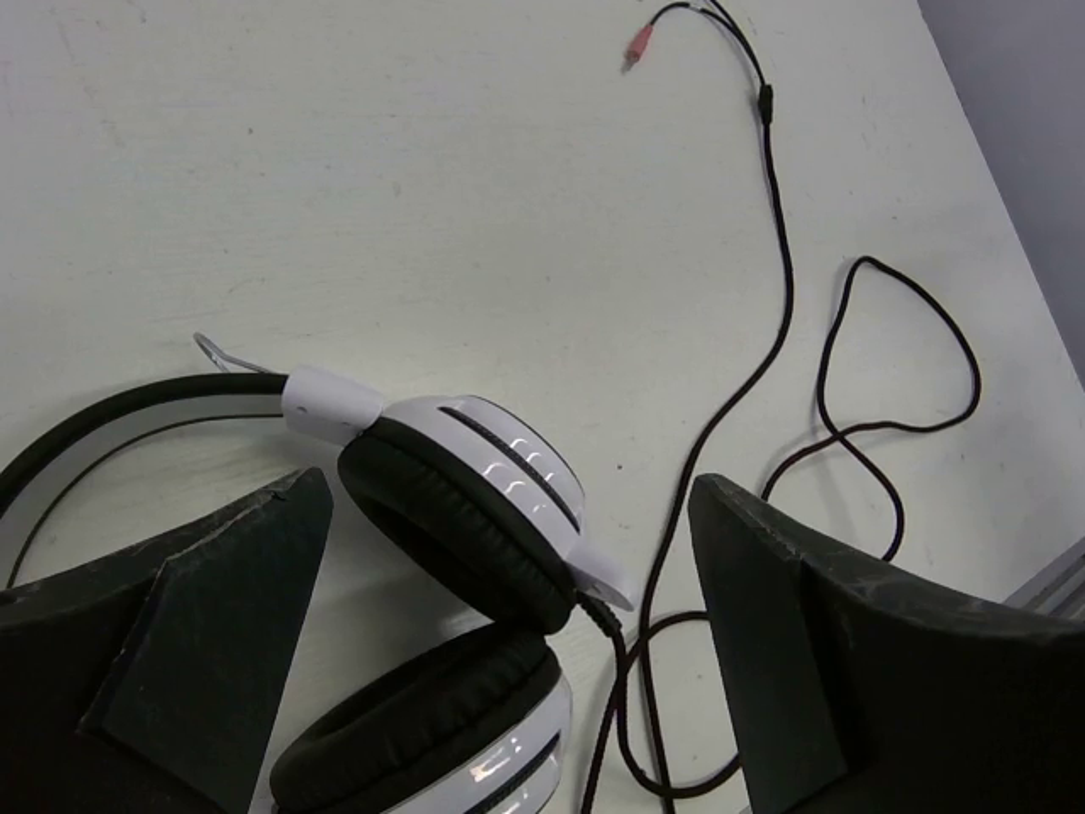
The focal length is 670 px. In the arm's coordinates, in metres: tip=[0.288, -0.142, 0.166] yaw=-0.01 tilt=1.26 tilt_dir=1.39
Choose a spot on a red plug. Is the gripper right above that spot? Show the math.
Red plug: at (638, 46)
Spot straight below the gripper: (347, 557)
Offset right in the image ≈ 0.150 m
Offset up in the image ≈ 0.335 m
Image right, in the arm's axes = (cos(yaw), sin(yaw)) = (cos(-0.01), sin(-0.01)) = (1.000, -0.010)
Image up, in the arm's axes = (-sin(yaw), cos(yaw)) = (0.010, 1.000)
Move = offset right × image right + offset up × image up = 0.150 × (1.000, -0.010) + 0.335 × (0.010, 1.000) = (0.153, 0.334) m
Goal = tip + move = (0.288, -0.142) + (0.153, 0.334) = (0.441, 0.192) m
Length of the move = √(0.153² + 0.334²) = 0.367 m
Lined up (within 0.02 m)? 0.367 ≥ 0.02, so no
